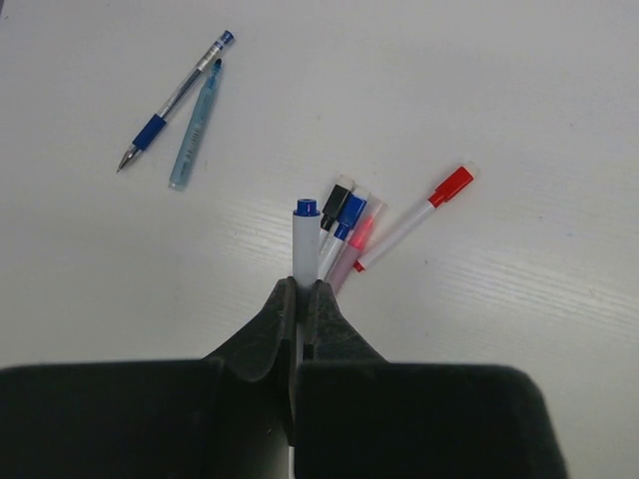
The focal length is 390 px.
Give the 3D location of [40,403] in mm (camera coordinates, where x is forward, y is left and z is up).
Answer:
(32, 23, -13)

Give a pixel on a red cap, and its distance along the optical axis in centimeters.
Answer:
(452,186), 27.5 centimeters

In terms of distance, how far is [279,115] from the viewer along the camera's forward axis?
0.967ft

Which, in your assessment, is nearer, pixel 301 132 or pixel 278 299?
pixel 278 299

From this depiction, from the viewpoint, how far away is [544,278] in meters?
0.274

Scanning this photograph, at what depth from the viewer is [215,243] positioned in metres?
0.294

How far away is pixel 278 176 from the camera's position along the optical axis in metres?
0.293

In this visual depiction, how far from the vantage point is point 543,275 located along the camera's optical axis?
0.274 m

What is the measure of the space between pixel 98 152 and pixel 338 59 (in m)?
0.200

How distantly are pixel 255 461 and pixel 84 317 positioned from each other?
0.969 feet

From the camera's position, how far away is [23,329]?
30.1 centimetres

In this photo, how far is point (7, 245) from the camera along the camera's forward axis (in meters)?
0.304

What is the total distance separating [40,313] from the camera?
301 millimetres

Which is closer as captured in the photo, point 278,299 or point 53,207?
point 278,299

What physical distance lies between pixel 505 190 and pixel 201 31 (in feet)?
0.853

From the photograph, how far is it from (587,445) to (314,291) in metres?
0.263

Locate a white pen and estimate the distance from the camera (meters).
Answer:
[304, 244], 0.136 meters

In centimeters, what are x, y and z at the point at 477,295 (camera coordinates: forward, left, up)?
(27.7, -11.1, -3.6)

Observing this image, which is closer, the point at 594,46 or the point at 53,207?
the point at 594,46
